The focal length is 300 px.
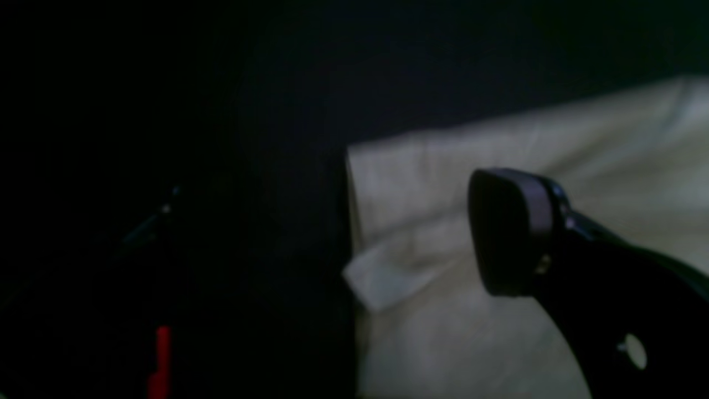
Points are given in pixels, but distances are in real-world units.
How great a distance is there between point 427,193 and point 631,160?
0.140 metres

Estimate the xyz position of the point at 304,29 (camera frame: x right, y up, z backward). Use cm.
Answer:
(-4.7, 14.5, -25.2)

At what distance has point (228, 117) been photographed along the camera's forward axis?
0.843ft

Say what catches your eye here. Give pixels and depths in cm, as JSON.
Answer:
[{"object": "shirt", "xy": [499, 155], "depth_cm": 21.9}]

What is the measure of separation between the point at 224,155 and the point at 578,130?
273mm

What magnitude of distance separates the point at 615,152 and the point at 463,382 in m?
0.192

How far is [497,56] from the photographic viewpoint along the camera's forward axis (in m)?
0.223

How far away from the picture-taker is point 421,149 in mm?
227

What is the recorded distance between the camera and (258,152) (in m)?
0.249

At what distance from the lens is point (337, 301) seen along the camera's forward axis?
22.8 cm

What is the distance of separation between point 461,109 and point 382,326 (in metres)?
0.171

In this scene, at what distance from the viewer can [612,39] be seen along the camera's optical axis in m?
0.211

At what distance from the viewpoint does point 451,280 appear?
217mm

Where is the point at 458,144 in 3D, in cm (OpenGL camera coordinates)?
(7.3, 4.3, -22.4)

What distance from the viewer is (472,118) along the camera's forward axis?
0.733ft
